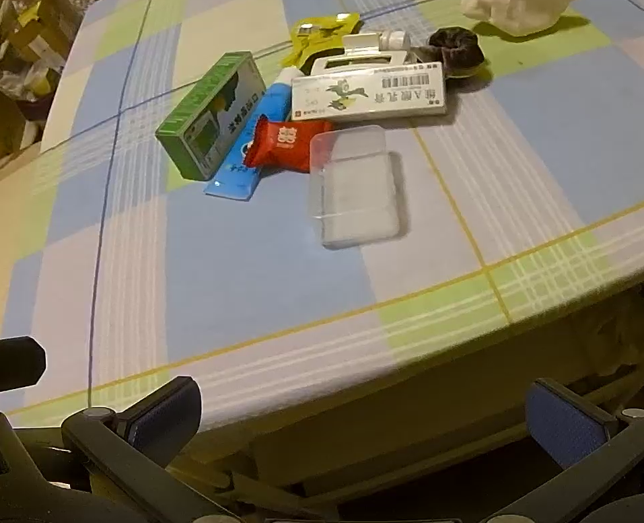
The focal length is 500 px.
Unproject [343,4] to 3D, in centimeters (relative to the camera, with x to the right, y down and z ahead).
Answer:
(2.1, -30.4, 54.3)

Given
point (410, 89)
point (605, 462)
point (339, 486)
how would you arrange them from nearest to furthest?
point (605, 462)
point (410, 89)
point (339, 486)

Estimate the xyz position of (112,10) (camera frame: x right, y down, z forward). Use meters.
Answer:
(-0.376, -0.437, 0.757)

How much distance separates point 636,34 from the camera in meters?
0.390

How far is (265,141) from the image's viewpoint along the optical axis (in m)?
0.395

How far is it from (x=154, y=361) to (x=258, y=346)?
80 millimetres

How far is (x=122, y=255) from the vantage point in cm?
40.8

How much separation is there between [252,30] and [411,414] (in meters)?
0.534

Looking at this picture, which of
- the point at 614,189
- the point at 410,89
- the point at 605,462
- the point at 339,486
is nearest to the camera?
the point at 605,462

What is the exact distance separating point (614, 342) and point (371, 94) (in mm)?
477

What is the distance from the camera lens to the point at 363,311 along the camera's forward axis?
1.029 feet

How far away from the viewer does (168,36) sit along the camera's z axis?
2.042 ft

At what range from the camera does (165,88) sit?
0.547m

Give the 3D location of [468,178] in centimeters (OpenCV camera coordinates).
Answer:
(10.4, -6.0, 34.8)

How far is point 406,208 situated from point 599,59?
9.57 inches

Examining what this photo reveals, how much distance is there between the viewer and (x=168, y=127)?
0.394 metres

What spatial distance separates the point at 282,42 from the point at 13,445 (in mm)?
534

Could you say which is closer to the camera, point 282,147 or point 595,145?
point 595,145

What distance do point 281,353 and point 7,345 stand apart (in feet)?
0.588

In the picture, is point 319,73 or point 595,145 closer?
point 595,145

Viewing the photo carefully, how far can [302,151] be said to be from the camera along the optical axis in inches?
15.25

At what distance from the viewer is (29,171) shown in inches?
42.37

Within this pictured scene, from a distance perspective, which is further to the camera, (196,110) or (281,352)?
(196,110)
